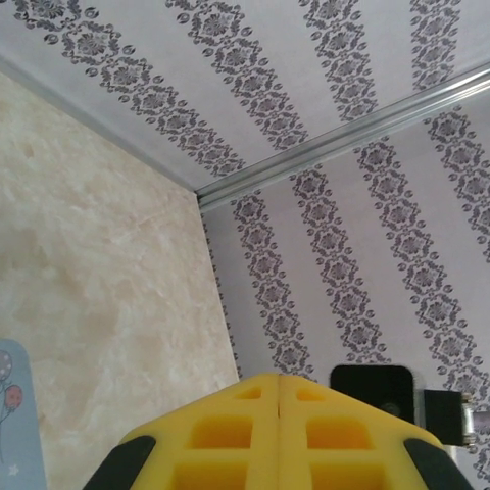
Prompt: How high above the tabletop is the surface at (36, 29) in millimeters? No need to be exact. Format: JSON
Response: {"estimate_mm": 39}

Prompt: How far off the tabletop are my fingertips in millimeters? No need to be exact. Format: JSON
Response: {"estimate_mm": 258}

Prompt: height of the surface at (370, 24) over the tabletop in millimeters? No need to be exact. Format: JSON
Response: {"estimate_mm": 381}

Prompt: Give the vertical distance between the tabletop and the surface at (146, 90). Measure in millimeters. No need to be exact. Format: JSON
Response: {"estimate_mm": 72}

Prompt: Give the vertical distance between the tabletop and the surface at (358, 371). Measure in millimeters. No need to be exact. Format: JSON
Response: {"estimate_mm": 260}

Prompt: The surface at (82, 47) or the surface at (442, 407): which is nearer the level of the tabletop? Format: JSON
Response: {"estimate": "surface at (82, 47)"}

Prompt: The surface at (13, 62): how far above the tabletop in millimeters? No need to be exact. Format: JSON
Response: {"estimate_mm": 0}

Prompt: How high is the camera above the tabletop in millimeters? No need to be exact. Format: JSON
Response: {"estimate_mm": 292}

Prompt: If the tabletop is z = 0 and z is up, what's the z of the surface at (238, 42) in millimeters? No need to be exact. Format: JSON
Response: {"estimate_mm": 213}

